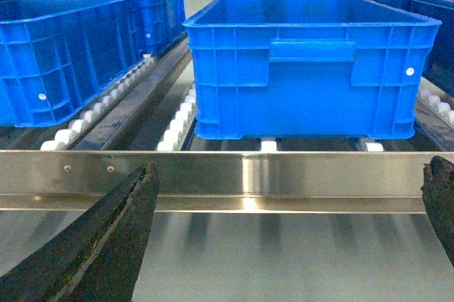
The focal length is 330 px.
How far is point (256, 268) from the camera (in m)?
0.61
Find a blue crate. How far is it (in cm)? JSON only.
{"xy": [297, 64], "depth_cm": 41.2}
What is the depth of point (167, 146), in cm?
48.1
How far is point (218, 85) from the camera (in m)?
0.43
